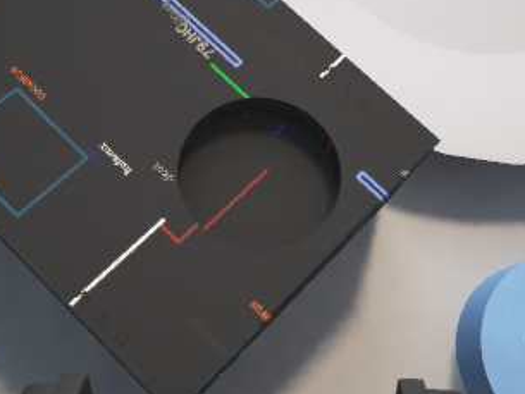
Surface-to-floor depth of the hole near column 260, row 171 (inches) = 0.3
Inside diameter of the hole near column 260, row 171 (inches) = 1.5
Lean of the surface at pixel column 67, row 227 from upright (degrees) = 90
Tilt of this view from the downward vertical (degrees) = 19
